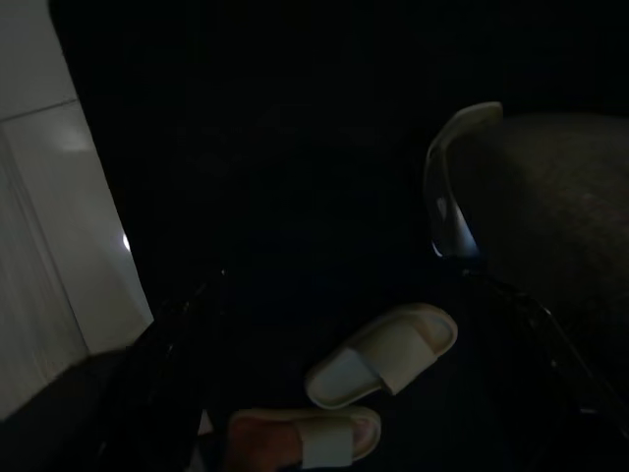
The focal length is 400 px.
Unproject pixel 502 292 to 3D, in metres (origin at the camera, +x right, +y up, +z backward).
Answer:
(0.041, -0.011, -0.086)

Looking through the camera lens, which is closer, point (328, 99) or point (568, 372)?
point (568, 372)

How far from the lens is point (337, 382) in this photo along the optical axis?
57.6 cm

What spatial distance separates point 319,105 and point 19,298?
2.059 feet

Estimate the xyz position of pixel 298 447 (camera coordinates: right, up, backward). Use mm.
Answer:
(-25, -298, -565)

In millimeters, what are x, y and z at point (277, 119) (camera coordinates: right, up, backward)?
(-53, 170, -557)

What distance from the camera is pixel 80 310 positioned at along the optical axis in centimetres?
69.6

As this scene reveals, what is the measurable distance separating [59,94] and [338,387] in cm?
62.4

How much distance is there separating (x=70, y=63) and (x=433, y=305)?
2.109 ft

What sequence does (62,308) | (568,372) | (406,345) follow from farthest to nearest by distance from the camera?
(62,308) > (406,345) > (568,372)

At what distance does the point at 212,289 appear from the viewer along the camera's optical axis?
9.5cm

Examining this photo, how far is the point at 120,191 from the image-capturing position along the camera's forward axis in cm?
61.4

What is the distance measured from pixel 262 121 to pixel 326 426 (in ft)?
1.479

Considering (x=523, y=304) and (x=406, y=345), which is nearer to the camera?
(x=523, y=304)

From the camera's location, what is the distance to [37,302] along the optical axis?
69.8cm

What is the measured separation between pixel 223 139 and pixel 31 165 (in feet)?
1.136

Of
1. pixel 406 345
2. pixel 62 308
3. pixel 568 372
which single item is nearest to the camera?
pixel 568 372

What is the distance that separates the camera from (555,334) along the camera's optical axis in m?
0.072

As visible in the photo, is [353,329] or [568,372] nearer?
[568,372]

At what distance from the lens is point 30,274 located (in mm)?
688

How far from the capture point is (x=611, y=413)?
0.194 feet

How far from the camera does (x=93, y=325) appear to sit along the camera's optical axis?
690 mm
